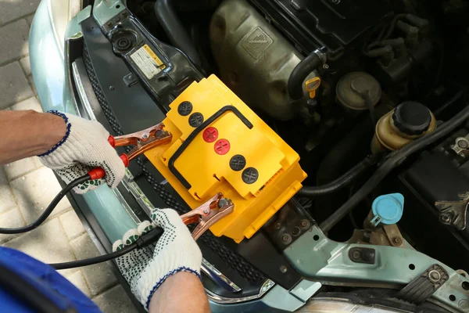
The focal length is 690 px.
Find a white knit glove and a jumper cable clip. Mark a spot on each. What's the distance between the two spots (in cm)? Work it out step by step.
White knit glove: at (159, 255), depth ≈ 98.0 cm
Jumper cable clip: at (138, 143), depth ≈ 113.0 cm
Difference across the image ≈ 17.0 cm
Depth difference = 113.0 − 98.0 = 15.0 cm
Distance = √(difference across the image² + depth difference²) = √(17.0² + 15.0²) = 22.7 cm
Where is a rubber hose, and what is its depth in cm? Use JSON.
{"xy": [338, 181], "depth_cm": 118.4}
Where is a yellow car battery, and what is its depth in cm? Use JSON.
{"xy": [226, 158], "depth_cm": 109.3}
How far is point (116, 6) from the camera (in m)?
1.307
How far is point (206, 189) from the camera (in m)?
1.086
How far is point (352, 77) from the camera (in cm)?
124.8
